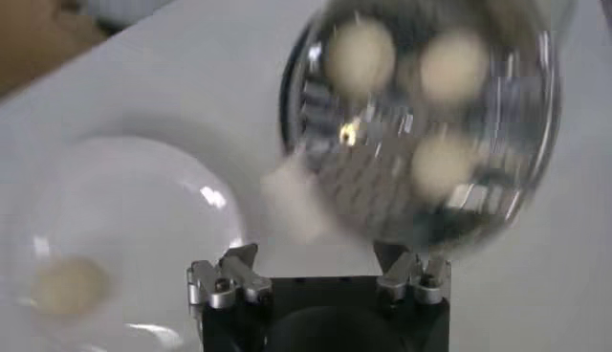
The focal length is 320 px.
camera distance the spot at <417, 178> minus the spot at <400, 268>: 8.2 inches
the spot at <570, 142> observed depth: 24.8 inches
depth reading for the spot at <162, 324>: 18.7 inches
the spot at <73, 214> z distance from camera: 16.7 inches
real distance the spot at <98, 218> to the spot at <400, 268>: 17.0 inches
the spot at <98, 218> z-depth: 17.1 inches
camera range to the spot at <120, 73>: 16.6 inches
